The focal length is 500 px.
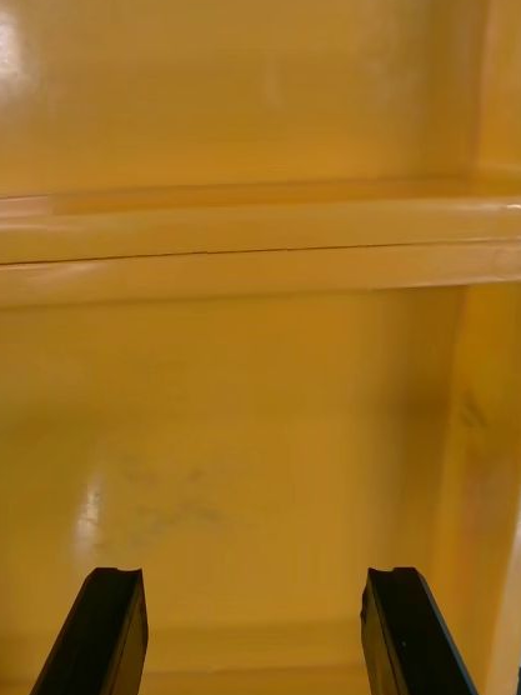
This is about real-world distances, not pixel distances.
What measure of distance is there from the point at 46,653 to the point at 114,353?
217 mm

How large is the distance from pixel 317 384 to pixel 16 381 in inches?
6.11

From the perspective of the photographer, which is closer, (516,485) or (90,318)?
(516,485)

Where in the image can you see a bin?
(269, 444)

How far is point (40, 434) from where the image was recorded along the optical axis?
26.2cm

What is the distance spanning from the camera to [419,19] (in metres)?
0.203

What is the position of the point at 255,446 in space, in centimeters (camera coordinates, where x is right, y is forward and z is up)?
(-0.3, 26.9, -5.4)

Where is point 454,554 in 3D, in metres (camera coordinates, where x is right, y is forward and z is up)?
(0.109, 0.277, -0.116)

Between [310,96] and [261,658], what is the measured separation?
333 millimetres

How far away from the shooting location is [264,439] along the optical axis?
0.880 ft

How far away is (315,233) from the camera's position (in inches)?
6.58

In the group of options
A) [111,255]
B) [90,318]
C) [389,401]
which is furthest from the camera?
[389,401]

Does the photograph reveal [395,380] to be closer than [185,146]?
No

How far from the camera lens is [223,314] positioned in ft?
0.799

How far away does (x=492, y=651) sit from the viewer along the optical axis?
0.795 feet

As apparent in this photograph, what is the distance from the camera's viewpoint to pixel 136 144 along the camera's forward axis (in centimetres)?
21.5

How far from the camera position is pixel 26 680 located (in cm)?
32.5

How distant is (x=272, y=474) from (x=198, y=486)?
1.68 inches
